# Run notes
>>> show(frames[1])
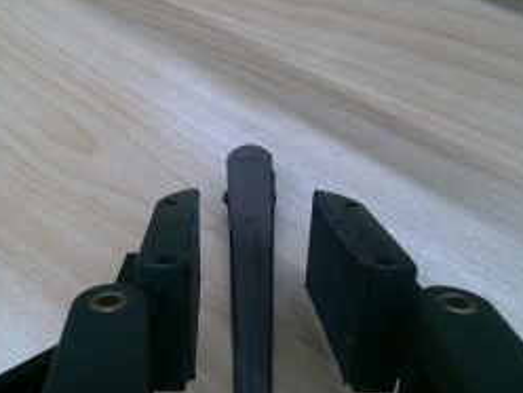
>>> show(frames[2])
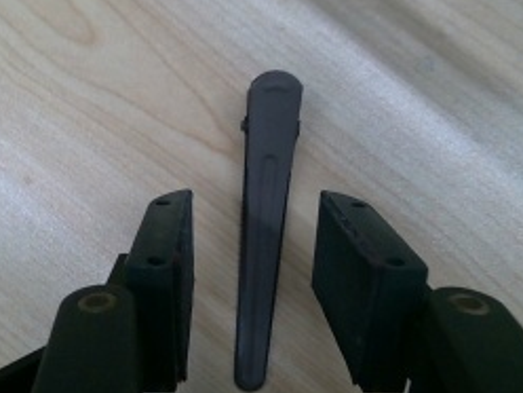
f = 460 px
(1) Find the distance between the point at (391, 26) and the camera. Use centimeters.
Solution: 12.2cm.
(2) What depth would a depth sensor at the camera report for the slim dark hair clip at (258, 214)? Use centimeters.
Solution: 11.3cm.
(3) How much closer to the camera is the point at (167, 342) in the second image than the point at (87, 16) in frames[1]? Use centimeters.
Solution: 9.0cm.
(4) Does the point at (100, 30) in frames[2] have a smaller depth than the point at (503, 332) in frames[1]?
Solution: No.
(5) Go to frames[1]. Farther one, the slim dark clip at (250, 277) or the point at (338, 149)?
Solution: The point at (338, 149).
